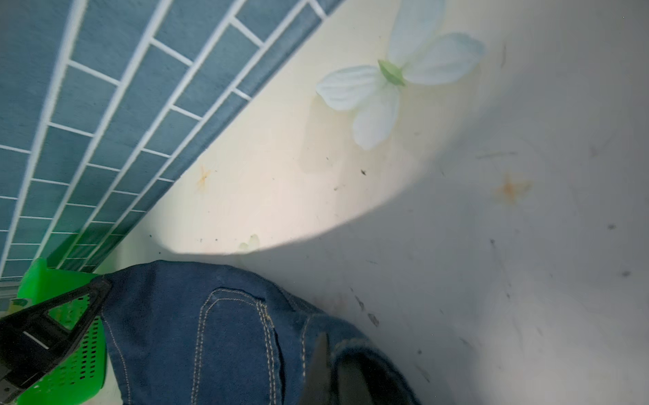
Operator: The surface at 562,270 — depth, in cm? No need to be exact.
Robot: 10 cm
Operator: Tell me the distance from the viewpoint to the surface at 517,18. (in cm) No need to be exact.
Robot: 13 cm
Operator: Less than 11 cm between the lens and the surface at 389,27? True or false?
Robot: False
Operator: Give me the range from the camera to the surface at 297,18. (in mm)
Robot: 229 mm
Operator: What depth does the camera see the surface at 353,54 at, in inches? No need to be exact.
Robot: 7 in
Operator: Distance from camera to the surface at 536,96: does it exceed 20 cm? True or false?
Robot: False
